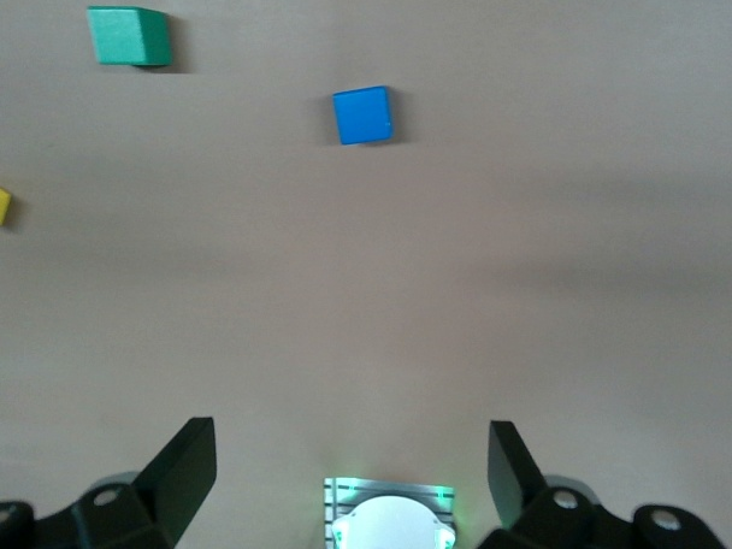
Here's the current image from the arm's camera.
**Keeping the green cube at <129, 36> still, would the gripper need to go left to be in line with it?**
yes

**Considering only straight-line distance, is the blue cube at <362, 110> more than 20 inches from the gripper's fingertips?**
no

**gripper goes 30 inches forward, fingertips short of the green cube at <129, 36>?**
no

